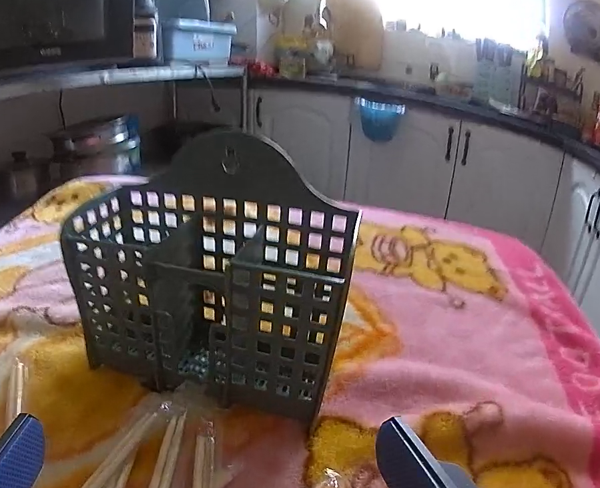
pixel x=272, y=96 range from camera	158 cm
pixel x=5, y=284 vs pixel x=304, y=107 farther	pixel x=304, y=107
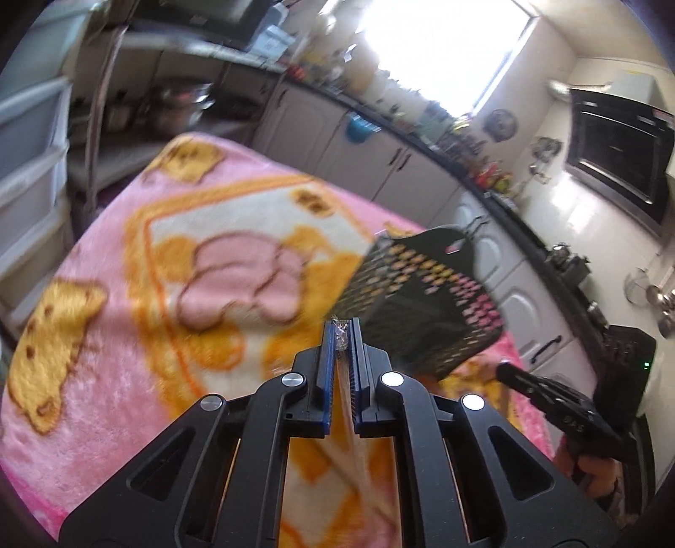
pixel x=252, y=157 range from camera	51 cm
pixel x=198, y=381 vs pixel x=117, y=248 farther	pixel x=117, y=248
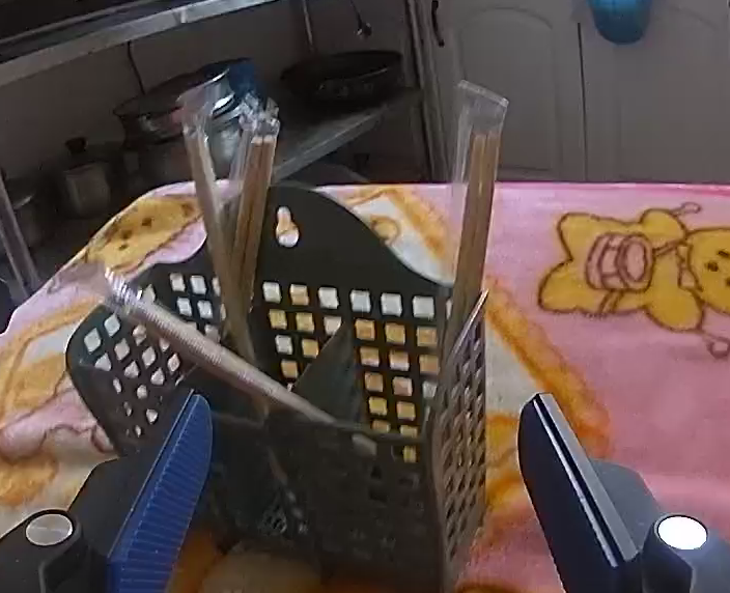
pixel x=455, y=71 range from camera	159 cm
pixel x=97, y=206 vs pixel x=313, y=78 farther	pixel x=313, y=78
